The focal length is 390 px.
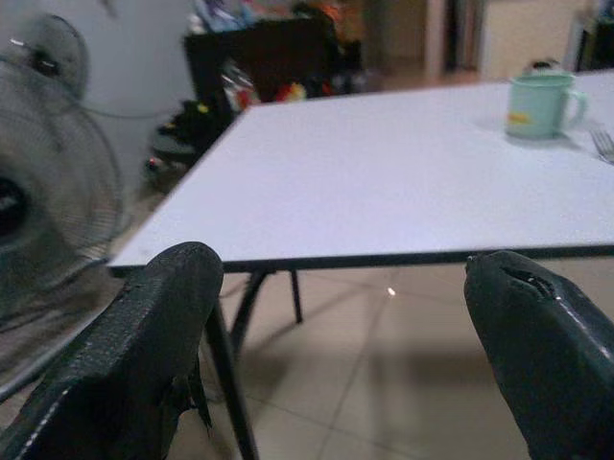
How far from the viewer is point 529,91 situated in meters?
0.51

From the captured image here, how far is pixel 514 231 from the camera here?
0.38 m

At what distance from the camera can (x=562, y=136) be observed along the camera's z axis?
1.758 feet

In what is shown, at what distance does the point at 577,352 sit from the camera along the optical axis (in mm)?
62

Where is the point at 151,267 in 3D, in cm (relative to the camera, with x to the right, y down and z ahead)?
(-3.3, 0.8, 8.1)

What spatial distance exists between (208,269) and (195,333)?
0.057 ft

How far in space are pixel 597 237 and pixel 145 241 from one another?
0.48m

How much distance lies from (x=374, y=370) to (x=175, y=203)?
685 mm

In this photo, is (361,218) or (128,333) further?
(361,218)

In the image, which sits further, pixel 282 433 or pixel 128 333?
pixel 282 433

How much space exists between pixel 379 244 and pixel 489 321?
0.30m

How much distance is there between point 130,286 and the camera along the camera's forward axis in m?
0.07

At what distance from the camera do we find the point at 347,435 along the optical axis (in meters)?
0.86

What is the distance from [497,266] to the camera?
0.09 meters

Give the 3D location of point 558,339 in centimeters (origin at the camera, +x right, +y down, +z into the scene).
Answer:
(4.2, 1.8, 6.6)

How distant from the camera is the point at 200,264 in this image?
88 mm

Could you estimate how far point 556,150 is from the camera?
0.50m

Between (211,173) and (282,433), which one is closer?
(211,173)

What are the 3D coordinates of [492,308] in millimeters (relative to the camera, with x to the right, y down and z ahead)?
(40, 17, 86)

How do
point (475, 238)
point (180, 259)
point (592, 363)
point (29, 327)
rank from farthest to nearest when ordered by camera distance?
point (29, 327) → point (475, 238) → point (180, 259) → point (592, 363)

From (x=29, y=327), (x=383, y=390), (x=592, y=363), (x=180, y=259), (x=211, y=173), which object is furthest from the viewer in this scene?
(x=383, y=390)

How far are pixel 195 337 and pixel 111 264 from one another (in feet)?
1.34

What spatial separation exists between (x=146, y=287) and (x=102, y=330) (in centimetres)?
1.2
